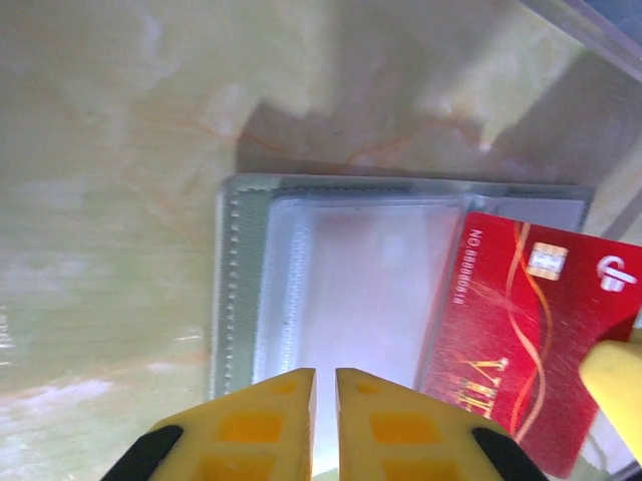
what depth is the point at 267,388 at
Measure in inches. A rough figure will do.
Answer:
I'd say 3in.
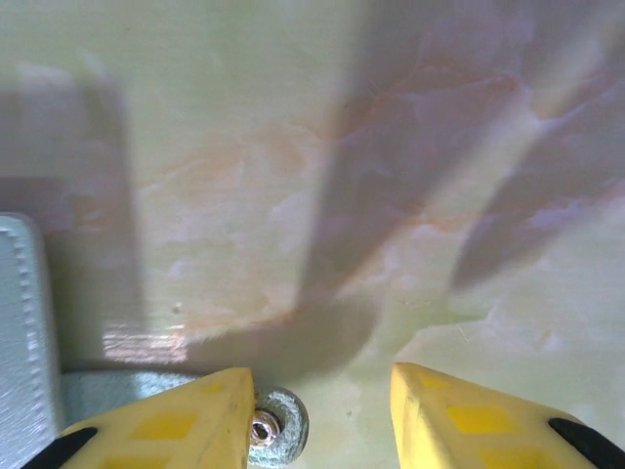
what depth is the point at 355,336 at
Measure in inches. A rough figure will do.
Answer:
I'd say 4in.
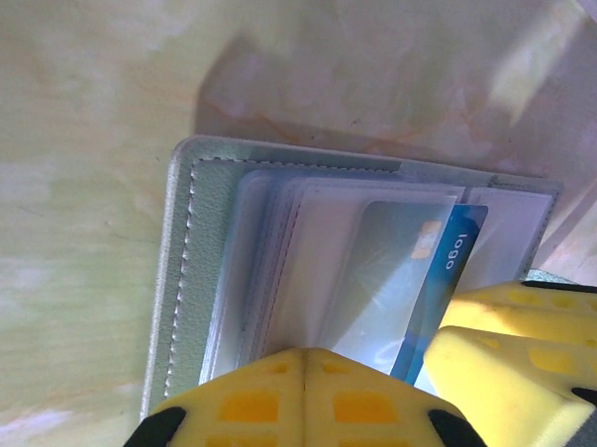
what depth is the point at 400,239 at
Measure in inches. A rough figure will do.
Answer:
I'd say 4in.
